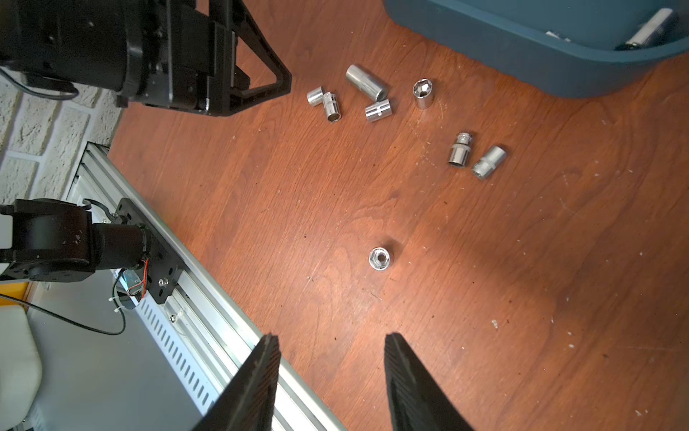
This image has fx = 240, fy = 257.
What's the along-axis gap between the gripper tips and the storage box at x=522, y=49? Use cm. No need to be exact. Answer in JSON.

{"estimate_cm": 13}

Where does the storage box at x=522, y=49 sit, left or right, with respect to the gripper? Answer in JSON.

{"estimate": "right"}

